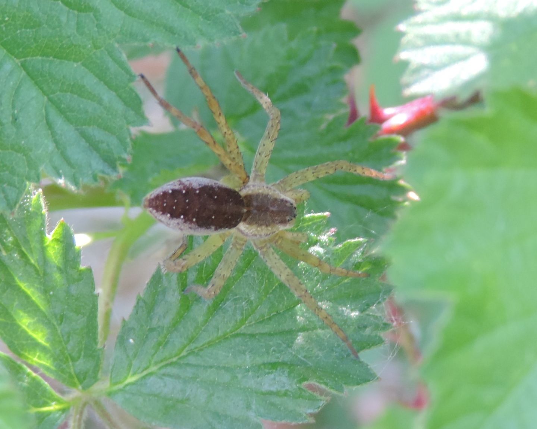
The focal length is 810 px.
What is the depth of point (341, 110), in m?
0.07
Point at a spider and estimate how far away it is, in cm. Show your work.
Pixel: (242, 204)
Opposite edges: (141, 75), (356, 357)
Size in pixels = √((356 - 141)² + (357 - 75)²) = 355 px
Actual size ≈ 3.0 cm
Depth = focal length × actual size / size in pixels = 810 × 3.0 / 355 = 6.8 cm
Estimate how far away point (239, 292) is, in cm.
6.1
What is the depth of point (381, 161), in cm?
7.0
